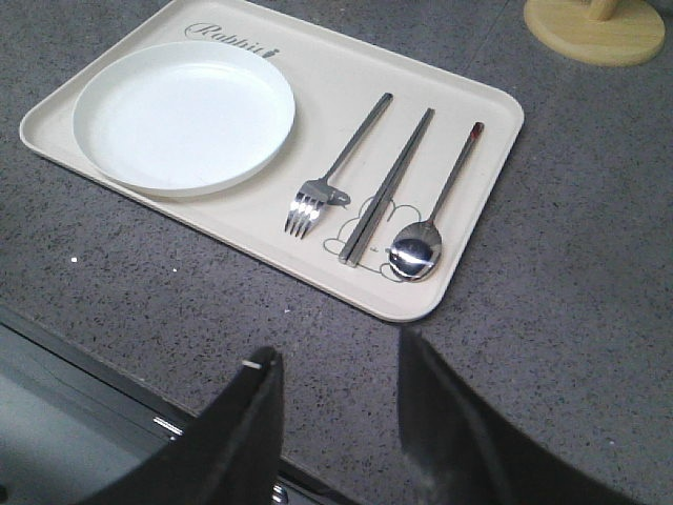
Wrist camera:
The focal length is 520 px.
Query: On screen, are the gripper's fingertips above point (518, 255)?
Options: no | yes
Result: no
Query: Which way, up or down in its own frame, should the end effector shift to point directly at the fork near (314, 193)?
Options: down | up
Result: down
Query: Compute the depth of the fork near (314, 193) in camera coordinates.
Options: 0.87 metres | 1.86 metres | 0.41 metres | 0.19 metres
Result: 0.41 metres
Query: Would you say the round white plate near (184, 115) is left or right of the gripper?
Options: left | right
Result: left
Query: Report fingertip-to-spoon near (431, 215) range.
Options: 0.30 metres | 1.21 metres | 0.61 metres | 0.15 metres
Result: 0.30 metres
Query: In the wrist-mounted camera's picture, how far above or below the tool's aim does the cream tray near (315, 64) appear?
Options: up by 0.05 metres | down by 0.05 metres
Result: up by 0.05 metres
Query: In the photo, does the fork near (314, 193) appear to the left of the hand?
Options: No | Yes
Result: Yes
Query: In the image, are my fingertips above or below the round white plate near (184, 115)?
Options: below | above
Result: below
